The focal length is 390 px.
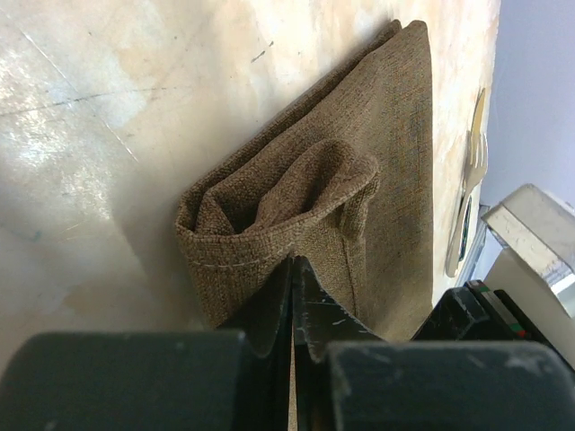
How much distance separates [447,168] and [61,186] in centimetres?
33.9

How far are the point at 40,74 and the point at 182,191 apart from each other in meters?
0.044

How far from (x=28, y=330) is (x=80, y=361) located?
6.3cm

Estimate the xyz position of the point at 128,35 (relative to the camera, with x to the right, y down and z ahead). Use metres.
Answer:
(-0.035, -0.040, 0.085)

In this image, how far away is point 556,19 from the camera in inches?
16.31

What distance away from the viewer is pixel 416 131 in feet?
0.706

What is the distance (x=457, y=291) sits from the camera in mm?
188

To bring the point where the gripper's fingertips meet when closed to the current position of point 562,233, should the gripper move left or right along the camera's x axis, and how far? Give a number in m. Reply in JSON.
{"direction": "right", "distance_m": 0.096}

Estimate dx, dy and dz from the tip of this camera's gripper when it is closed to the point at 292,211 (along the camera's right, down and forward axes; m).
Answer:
(-0.001, -0.021, -0.023)

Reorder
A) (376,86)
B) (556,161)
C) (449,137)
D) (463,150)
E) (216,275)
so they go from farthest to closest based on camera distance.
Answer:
(556,161) > (463,150) > (449,137) > (376,86) > (216,275)

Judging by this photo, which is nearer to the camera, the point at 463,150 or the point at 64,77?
the point at 64,77

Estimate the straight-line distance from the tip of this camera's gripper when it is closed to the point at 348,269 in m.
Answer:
0.057

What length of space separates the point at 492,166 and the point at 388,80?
1.555 feet

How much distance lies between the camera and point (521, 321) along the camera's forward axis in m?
0.176

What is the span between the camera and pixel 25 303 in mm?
80

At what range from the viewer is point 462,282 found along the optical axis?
0.577 m

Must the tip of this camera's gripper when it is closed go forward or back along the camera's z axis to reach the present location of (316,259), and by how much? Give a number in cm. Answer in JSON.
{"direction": "forward", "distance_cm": 2.0}

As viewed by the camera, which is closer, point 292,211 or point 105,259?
point 105,259

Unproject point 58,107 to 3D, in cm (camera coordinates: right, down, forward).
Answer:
(-4.5, -2.1, 7.7)

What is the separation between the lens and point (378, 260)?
0.229m

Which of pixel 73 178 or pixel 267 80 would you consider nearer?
pixel 73 178

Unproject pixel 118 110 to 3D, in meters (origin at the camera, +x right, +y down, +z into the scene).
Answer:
(-0.038, -0.023, 0.087)

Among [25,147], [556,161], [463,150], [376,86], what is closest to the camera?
[25,147]

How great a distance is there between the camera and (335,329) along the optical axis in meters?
0.081

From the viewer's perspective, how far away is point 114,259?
0.095m

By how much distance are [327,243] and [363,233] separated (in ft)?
0.125
